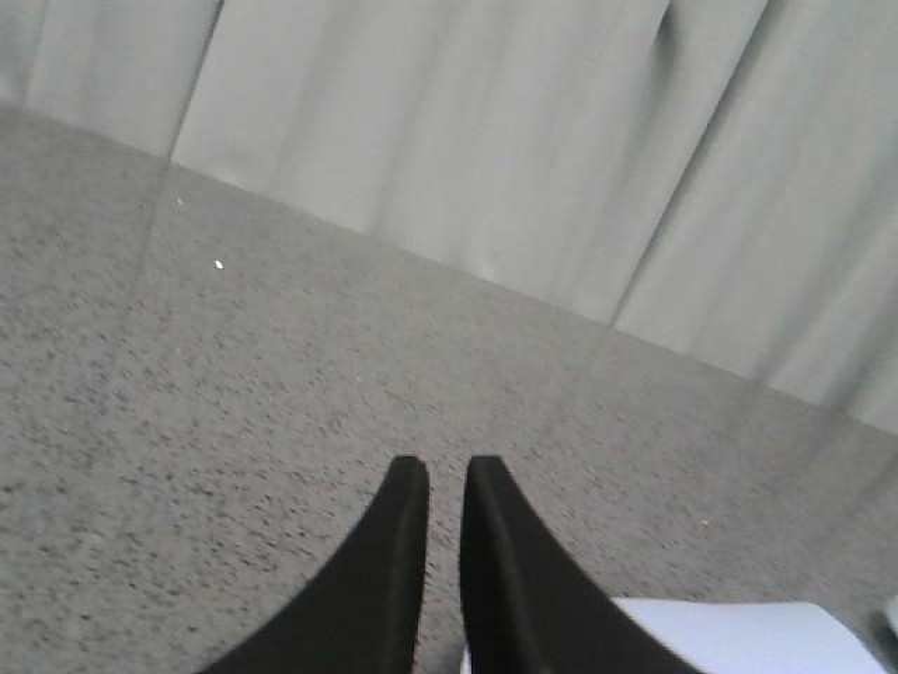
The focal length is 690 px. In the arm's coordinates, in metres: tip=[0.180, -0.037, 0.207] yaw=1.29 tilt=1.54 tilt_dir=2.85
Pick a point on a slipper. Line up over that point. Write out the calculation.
Slipper: at (731, 639)
Going straight down, the gripper lands: below the picture
Error right in the picture ≈ 0.124 m
Error up in the picture ≈ 0.068 m
Picture right, in the arm's axes = (cos(yaw), sin(yaw)) = (cos(1.29), sin(1.29)) = (0.277, 0.961)
Picture up, in the arm's axes = (-sin(yaw), cos(yaw)) = (-0.961, 0.277)
Move = error right * picture right + error up * picture up = 0.124 * (0.277, 0.961) + 0.068 * (-0.961, 0.277) = (-0.031, 0.138) m
Goal = tip + move = (0.180, -0.037) + (-0.031, 0.138) = (0.149, 0.101) m
Distance to move = sqrt((-0.031)^2 + 0.138^2) = 0.141 m
Lined up already (within 0.02 m)? 0.141 >= 0.02, so no
